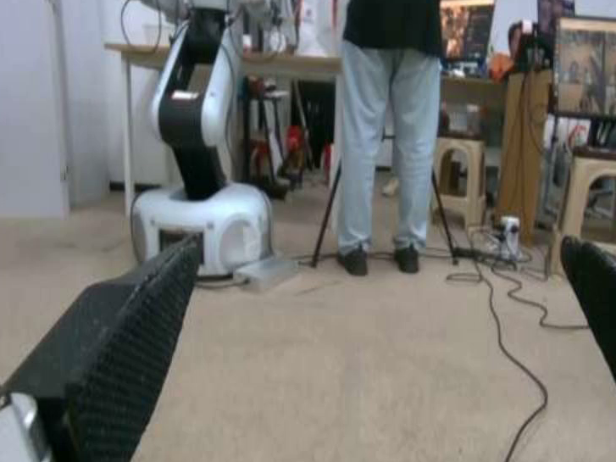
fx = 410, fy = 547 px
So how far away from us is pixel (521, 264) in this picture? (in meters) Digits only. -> 1.83
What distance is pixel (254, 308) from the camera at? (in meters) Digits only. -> 1.37
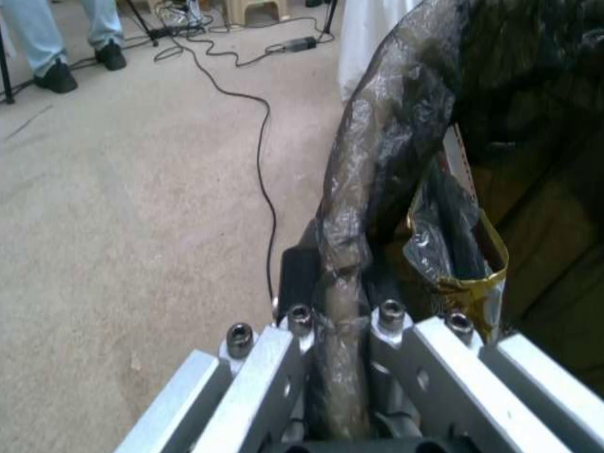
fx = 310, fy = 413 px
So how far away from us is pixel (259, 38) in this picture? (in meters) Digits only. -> 1.64
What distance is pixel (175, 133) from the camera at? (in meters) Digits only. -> 1.03
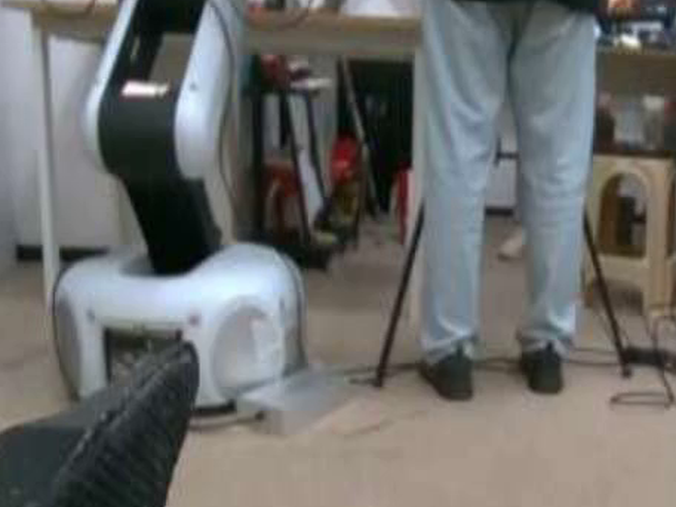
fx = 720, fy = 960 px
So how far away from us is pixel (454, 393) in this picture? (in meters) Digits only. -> 1.65
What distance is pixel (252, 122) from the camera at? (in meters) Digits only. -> 2.60
